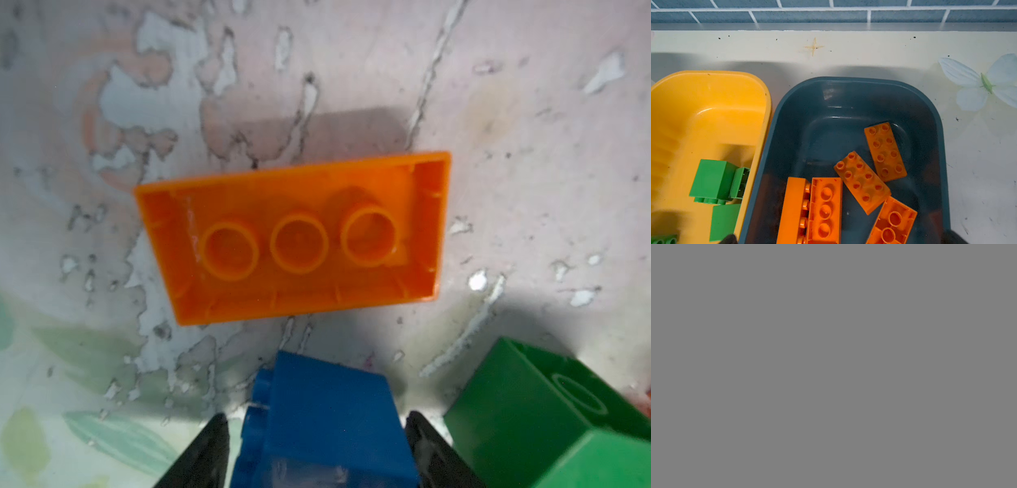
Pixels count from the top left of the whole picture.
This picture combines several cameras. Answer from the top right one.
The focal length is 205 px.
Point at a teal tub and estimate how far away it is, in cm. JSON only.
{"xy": [856, 81], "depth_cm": 21.5}
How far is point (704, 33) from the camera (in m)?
0.369
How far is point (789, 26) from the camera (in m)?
0.373
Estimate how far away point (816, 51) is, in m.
0.324
